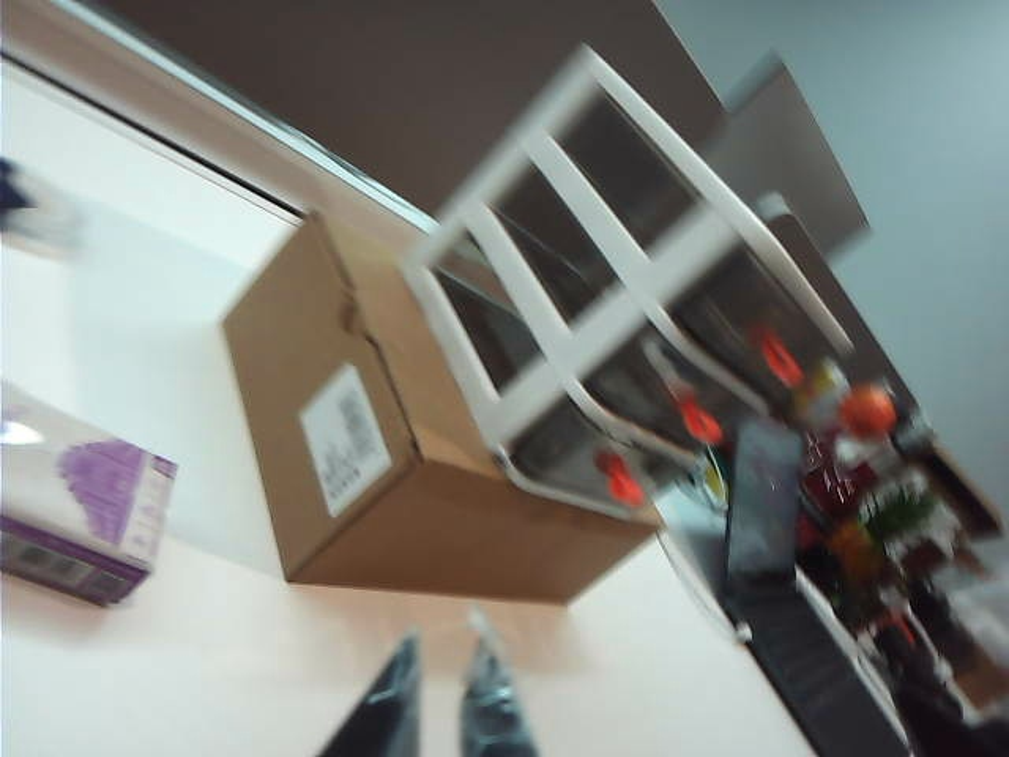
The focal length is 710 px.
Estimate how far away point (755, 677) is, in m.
0.670
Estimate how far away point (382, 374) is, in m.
0.319
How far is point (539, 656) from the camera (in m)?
0.427
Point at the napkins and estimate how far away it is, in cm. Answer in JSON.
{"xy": [79, 511], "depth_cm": 23.0}
